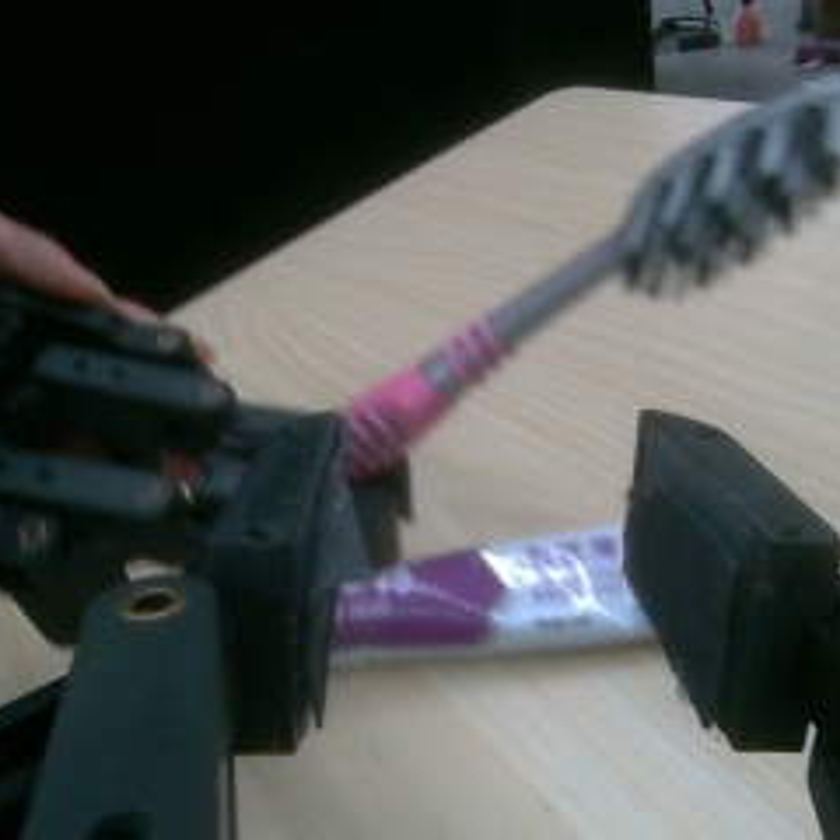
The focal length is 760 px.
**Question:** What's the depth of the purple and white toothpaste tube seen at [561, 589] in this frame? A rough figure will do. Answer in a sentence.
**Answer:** Seen from the camera, the purple and white toothpaste tube seen at [561, 589] lies at a depth of 23 centimetres.

